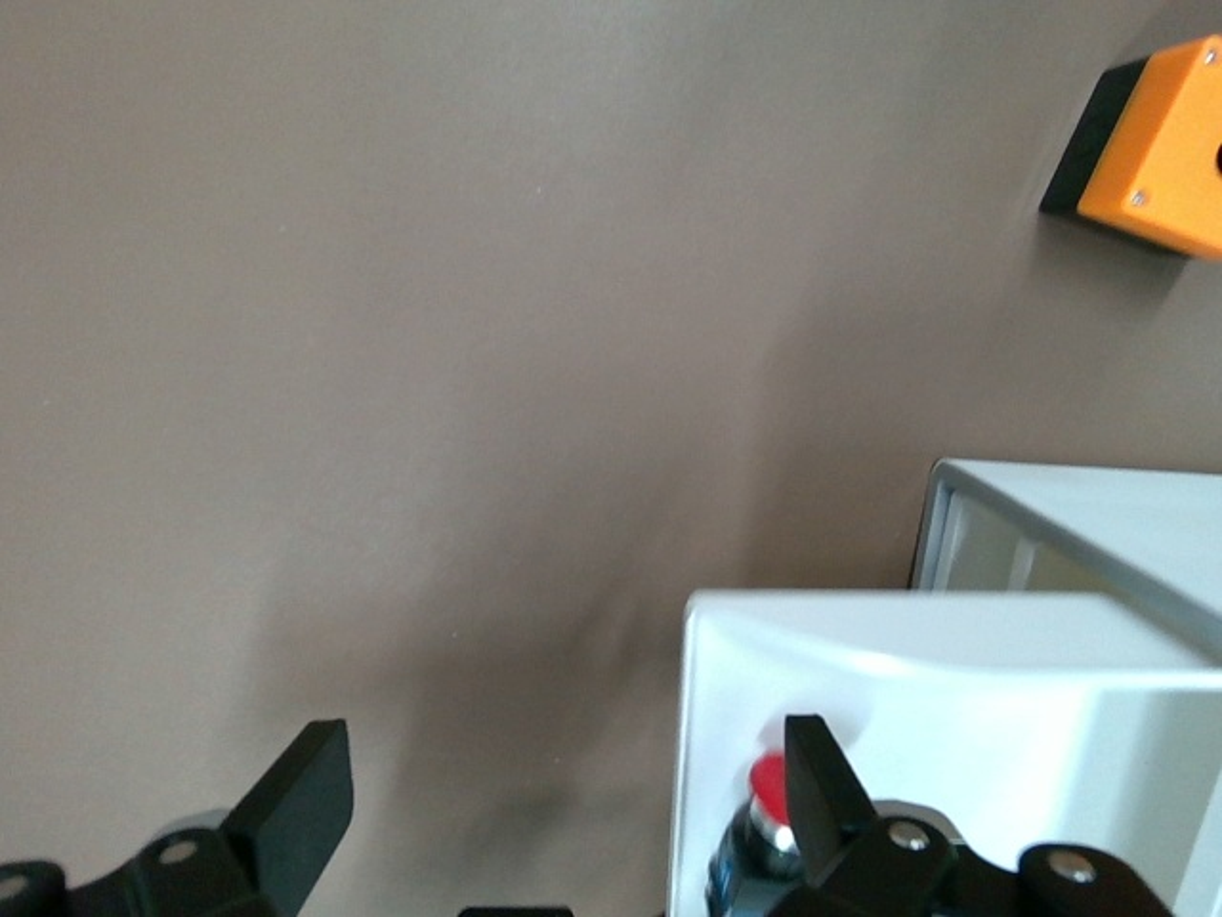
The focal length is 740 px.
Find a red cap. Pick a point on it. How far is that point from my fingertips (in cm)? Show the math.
Where the fingertips would meet: pixel (566, 730), depth ≈ 16.4 cm
Red cap: pixel (770, 801), depth ≈ 27.1 cm
Forward = object depth - fingertip depth = 27.1 - 16.4 = 10.7 cm
Right of the fingertips ≈ 6.8 cm
Down from the fingertips ≈ 6.6 cm
Straight-line distance = sqrt(forward^2 + right^2 + down^2) = sqrt(10.7^2 + 6.8^2 + 6.6^2) = 14.3 cm
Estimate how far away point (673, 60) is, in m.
0.35
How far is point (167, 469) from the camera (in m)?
0.40
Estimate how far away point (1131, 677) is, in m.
0.22
